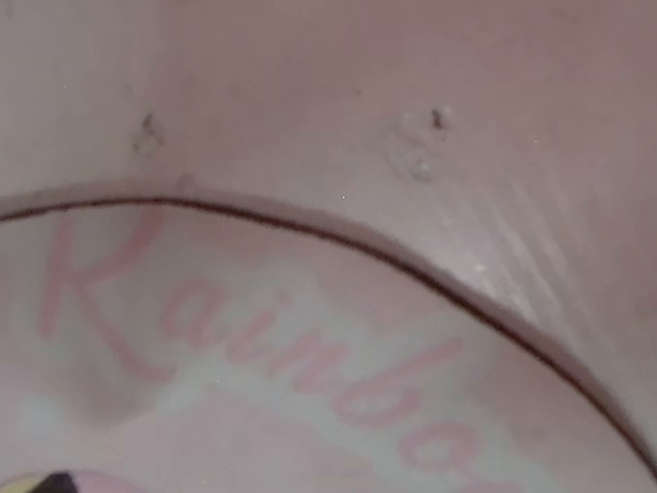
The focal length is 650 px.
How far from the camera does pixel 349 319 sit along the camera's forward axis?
0.324ft

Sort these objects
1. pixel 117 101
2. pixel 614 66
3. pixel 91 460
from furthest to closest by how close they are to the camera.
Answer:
pixel 91 460, pixel 117 101, pixel 614 66

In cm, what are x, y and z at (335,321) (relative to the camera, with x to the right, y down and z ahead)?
(0.2, 1.0, 10.0)

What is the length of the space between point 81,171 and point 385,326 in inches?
1.95

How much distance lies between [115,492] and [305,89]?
0.081 meters

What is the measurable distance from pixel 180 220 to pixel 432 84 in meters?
0.043

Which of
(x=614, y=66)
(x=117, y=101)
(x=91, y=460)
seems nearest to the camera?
(x=614, y=66)

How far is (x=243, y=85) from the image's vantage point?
87mm

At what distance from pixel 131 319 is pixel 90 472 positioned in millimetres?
34

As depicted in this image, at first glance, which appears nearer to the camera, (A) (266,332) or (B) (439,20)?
(B) (439,20)

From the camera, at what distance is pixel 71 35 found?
9.1 centimetres

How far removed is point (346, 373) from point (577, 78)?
0.054m

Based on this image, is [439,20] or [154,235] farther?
[154,235]

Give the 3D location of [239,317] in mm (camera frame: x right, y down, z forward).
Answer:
(-13, 9, 104)

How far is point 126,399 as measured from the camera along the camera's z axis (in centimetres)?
11.8

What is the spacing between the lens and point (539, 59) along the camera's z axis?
74 millimetres

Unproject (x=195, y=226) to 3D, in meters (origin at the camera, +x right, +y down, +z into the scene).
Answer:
(-0.019, -0.003, 0.099)

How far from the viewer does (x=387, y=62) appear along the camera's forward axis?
80mm

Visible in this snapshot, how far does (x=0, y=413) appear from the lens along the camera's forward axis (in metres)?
0.128

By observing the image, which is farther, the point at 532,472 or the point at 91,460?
the point at 91,460

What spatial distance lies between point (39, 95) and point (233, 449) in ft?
0.199

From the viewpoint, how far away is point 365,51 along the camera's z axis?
80 millimetres

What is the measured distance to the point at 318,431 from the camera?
110 mm
